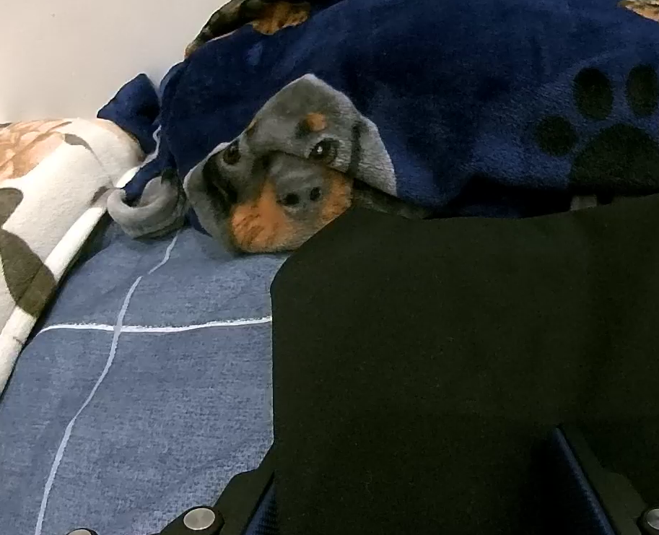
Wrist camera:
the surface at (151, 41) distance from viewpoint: 34.7 cm
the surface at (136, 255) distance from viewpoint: 26.7 cm
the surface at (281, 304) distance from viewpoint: 14.5 cm
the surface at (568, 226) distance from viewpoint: 14.6 cm
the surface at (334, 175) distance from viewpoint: 20.5 cm
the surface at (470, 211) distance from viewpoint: 19.9 cm
